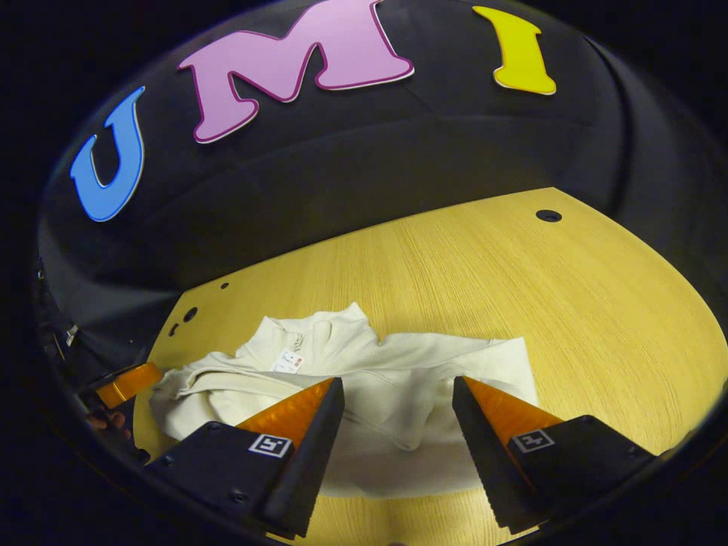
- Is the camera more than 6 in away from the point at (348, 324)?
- yes
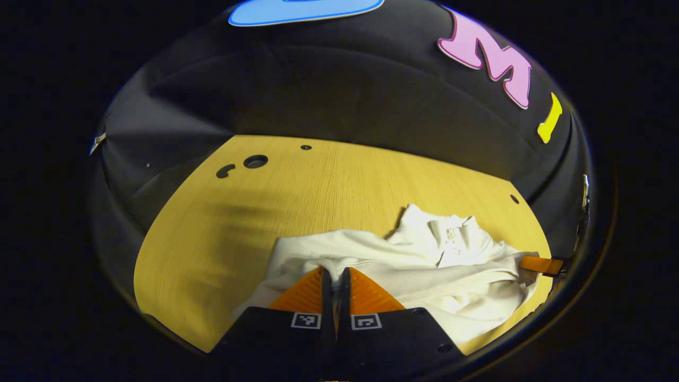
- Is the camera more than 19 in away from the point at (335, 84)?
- no
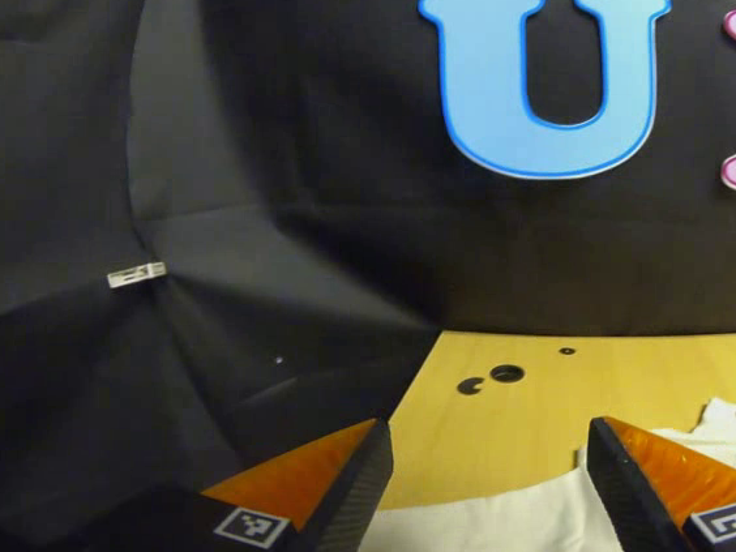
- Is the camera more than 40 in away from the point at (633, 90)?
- no
